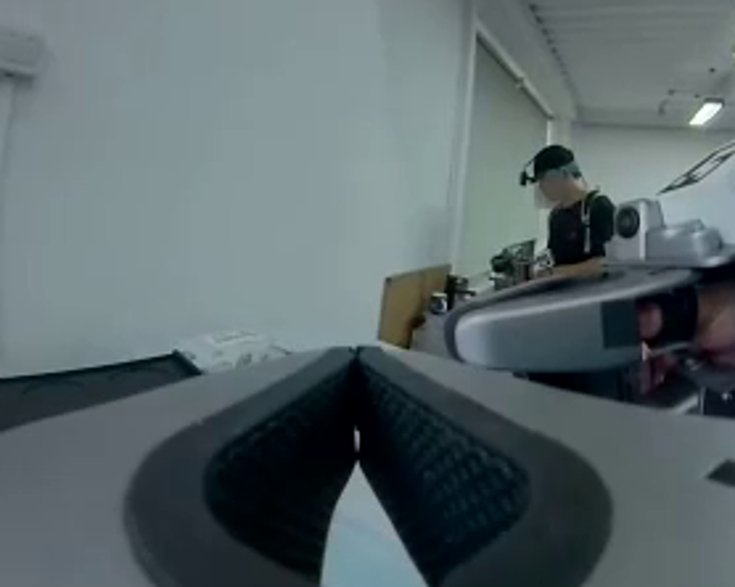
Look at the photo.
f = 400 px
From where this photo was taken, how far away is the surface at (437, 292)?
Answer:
1945 millimeters
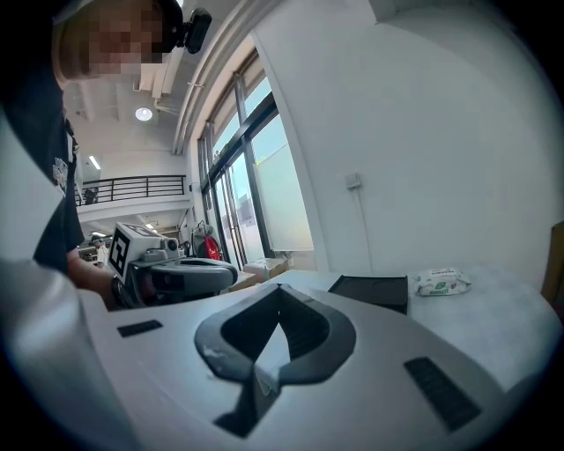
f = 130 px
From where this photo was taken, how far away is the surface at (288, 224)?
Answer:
1621 millimeters
